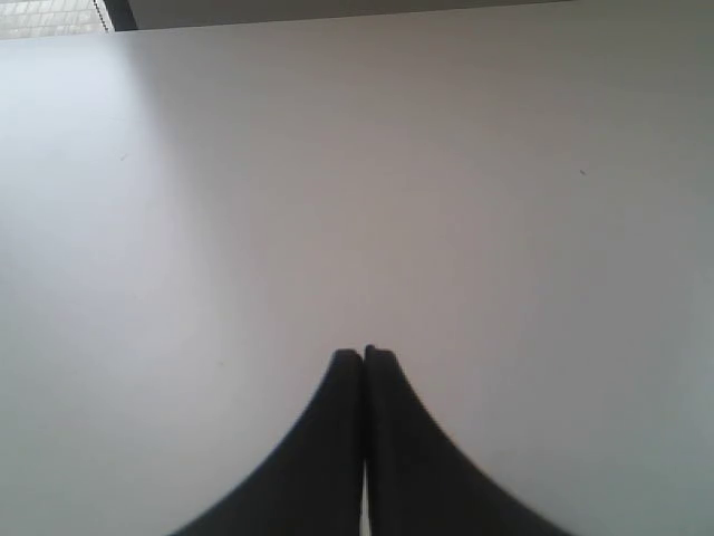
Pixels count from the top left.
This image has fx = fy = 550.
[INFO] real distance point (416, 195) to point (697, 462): 22.9cm
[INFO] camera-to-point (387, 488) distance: 6.9cm
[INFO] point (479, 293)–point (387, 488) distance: 25.5cm
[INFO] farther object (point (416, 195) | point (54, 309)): point (416, 195)
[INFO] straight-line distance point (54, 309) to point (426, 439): 31.5cm
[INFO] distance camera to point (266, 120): 50.7cm
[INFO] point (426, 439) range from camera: 8.1cm
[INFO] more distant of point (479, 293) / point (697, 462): point (479, 293)
